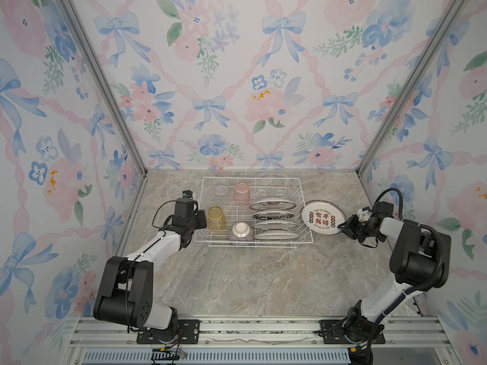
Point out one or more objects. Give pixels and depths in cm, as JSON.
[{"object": "clear glass cup", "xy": [223, 188], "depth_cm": 101.8}, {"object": "pink glass cup", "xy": [244, 196], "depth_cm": 101.8}, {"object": "yellow glass cup", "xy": [217, 221], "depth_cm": 92.5}]
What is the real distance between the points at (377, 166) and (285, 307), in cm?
81.6
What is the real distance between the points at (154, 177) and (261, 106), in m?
0.657
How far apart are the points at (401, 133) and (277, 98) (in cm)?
54.9
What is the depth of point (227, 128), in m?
1.067
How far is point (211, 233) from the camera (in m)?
0.972
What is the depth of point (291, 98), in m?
0.956
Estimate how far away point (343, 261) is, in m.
0.915
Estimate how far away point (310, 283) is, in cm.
86.1
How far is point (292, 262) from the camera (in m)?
0.914
